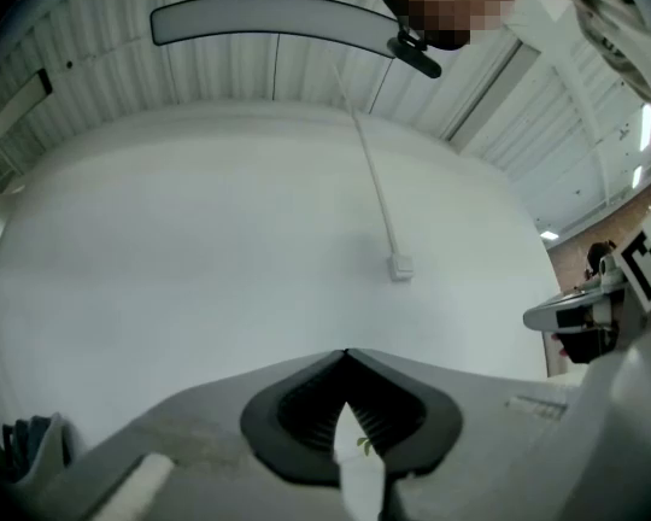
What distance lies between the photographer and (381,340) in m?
0.53

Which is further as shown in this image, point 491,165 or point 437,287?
point 491,165

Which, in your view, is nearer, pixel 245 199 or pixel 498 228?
pixel 245 199

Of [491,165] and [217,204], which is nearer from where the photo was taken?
[217,204]

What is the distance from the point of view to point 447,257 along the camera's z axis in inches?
28.11

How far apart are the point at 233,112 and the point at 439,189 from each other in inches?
50.71

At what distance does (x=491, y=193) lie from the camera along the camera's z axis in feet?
3.49

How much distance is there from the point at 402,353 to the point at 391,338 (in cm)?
6.6

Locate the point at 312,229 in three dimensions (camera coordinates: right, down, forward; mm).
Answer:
(-45, -109, 635)

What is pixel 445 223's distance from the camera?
79.1 cm

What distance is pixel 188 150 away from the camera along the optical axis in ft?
2.19

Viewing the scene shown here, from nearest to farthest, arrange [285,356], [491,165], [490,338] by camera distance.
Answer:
[285,356] → [490,338] → [491,165]

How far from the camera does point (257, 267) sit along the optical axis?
549 millimetres

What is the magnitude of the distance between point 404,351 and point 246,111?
1.42m

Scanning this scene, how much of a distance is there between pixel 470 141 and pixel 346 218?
1.37 meters

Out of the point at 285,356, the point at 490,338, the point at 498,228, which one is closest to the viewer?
the point at 285,356

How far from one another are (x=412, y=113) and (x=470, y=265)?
46.07 inches

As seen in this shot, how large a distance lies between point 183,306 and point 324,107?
1343 mm

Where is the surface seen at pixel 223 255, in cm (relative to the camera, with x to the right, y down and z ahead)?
(-32.3, -1.6, 54.0)

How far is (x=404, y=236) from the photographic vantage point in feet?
2.31

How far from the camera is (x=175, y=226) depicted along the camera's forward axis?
1.762 ft

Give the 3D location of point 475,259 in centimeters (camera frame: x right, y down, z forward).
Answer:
(75.4, 0.2, 75.0)

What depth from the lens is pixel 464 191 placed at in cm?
95.7
